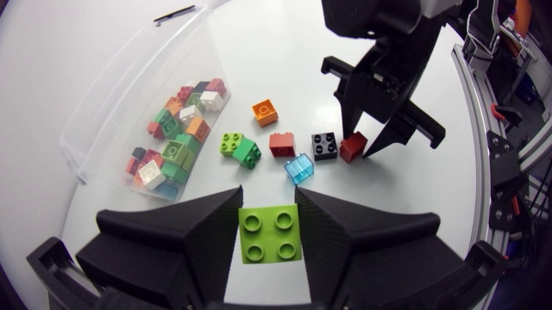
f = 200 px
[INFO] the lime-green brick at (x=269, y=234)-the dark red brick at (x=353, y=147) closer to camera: the lime-green brick
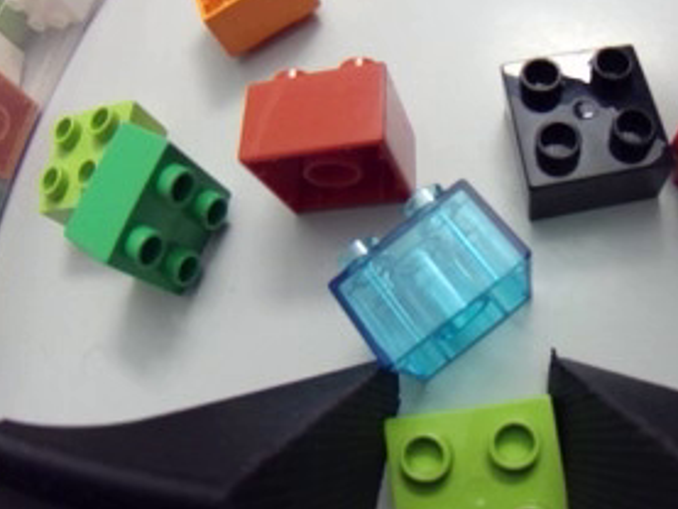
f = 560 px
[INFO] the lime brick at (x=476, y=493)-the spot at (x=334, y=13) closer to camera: the lime brick at (x=476, y=493)
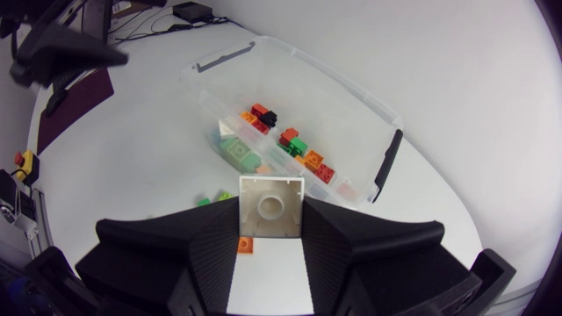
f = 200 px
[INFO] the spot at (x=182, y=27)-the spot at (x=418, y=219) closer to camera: the spot at (x=418, y=219)
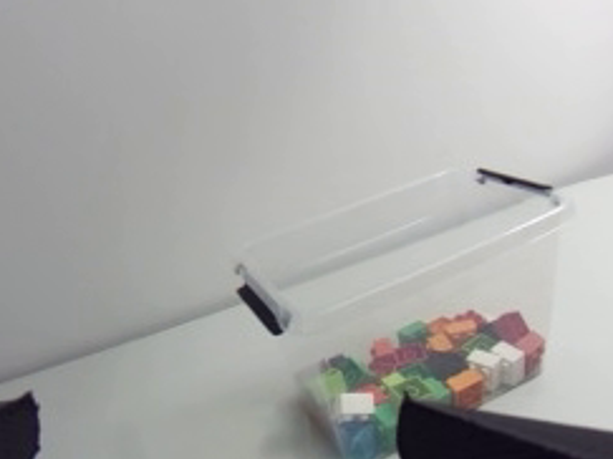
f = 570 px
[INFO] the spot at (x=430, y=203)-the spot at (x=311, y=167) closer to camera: the spot at (x=430, y=203)
